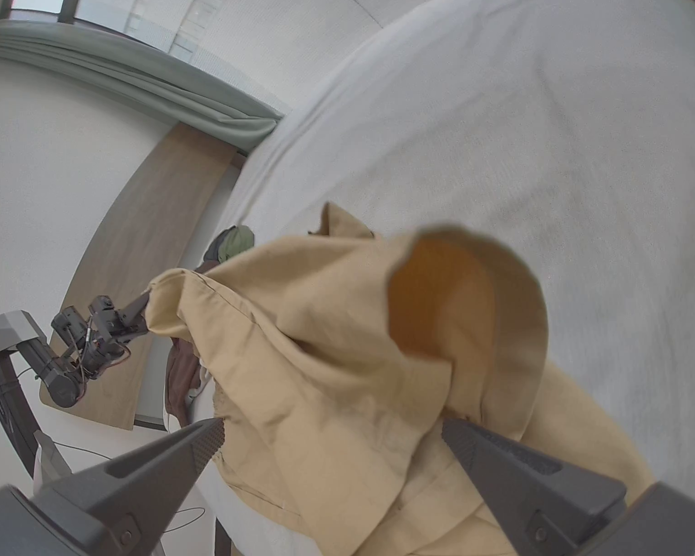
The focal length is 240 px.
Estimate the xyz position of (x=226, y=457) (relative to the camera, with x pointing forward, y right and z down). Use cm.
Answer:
(20.7, -14.0, 20.7)

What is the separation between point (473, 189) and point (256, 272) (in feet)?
0.70

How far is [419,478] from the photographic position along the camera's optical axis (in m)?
0.09

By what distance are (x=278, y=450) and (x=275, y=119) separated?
4.576 ft

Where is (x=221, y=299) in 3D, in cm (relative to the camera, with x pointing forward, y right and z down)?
(25.5, -14.9, 2.4)

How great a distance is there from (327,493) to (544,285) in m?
0.17

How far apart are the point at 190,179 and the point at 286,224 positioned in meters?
1.02

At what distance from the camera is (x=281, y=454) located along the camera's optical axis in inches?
5.98

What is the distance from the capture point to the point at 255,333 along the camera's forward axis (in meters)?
0.22

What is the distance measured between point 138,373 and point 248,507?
81.0 centimetres

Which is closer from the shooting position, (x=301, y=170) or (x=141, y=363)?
(x=301, y=170)

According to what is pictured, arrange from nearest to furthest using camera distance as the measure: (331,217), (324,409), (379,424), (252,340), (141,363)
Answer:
(379,424)
(324,409)
(331,217)
(252,340)
(141,363)

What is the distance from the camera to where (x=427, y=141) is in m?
0.21

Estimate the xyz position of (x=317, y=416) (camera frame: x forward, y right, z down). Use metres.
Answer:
(0.151, -0.021, 0.099)

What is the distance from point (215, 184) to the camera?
1.09 meters

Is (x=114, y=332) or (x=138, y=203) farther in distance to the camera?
(x=138, y=203)

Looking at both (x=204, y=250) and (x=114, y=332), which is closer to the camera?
(x=114, y=332)

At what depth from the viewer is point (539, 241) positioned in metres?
0.11

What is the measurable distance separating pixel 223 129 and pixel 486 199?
134.7cm

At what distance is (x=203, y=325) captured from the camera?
0.775 feet

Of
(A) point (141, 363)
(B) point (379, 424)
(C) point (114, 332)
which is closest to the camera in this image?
(B) point (379, 424)

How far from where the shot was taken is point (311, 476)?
0.13 m

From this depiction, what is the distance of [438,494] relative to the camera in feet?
0.27
